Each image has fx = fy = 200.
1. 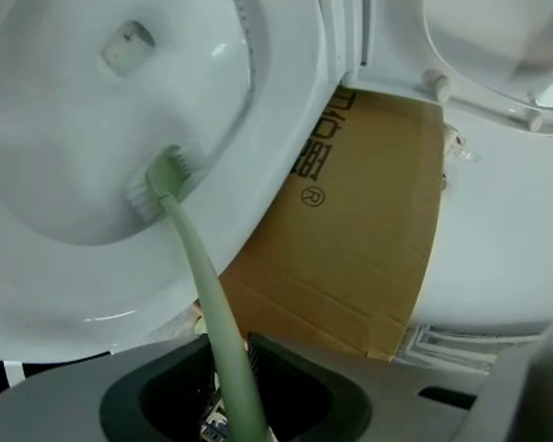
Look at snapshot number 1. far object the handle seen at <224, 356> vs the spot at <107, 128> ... The spot at <107, 128>.
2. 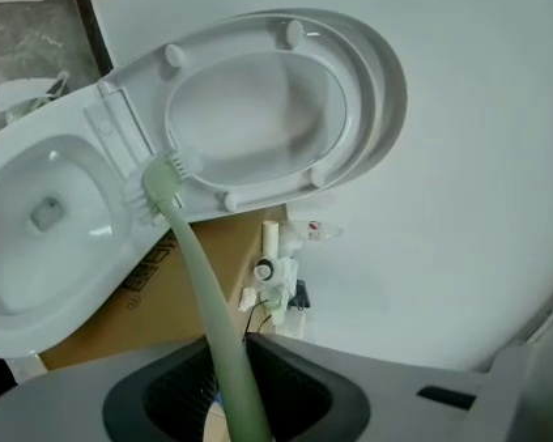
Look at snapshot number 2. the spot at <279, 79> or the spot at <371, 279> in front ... The spot at <279, 79>.
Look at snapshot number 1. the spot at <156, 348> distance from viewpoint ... 7cm.
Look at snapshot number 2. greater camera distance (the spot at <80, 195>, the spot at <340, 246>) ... The spot at <340, 246>.
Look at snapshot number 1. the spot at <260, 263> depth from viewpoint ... 29cm.
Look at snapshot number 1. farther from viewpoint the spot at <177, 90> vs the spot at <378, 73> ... The spot at <378, 73>.
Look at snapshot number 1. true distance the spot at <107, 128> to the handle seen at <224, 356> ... 34cm.
